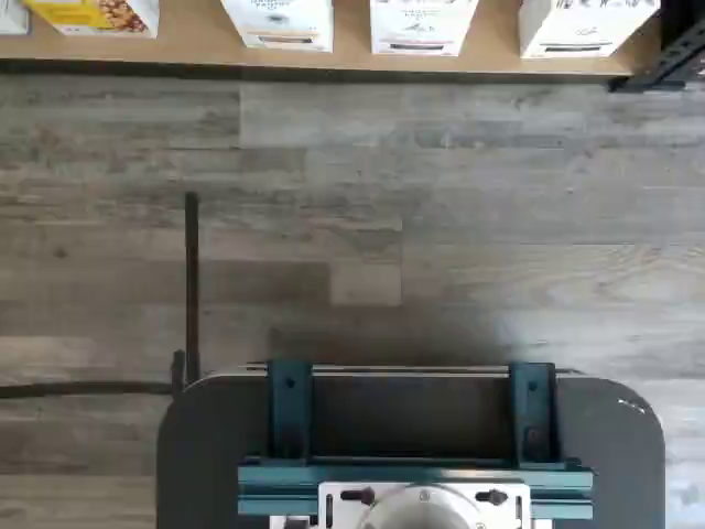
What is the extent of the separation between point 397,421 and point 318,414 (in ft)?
0.255

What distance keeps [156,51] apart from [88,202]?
249 millimetres

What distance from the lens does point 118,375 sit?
3.276ft

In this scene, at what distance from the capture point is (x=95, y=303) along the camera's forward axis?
1002 millimetres

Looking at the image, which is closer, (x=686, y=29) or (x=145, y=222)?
(x=686, y=29)

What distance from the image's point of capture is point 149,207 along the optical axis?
100.1cm

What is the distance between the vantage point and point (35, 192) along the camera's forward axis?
39.63 inches

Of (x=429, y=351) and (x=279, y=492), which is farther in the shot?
(x=429, y=351)

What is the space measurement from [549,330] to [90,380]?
27.00 inches

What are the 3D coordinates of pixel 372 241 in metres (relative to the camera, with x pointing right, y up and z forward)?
(0.016, 0.052, 0.991)

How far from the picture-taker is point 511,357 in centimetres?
98.0

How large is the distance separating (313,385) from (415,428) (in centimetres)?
10.9

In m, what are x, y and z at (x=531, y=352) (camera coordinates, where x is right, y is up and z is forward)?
(0.250, -0.111, 0.980)

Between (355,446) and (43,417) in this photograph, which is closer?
(355,446)

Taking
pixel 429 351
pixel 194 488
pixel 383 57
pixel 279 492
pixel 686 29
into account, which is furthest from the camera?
pixel 429 351

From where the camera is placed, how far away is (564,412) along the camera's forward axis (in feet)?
2.092

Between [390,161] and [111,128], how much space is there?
42.2 centimetres

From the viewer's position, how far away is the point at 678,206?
983 mm

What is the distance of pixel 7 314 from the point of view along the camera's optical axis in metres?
1.005

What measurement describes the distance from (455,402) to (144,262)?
562 millimetres

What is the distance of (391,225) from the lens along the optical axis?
0.991m

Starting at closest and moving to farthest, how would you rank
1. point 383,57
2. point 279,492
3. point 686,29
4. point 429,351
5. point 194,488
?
point 279,492 < point 194,488 < point 686,29 < point 383,57 < point 429,351

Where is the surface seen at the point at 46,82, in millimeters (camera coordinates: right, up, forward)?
(-475, 293, 1008)
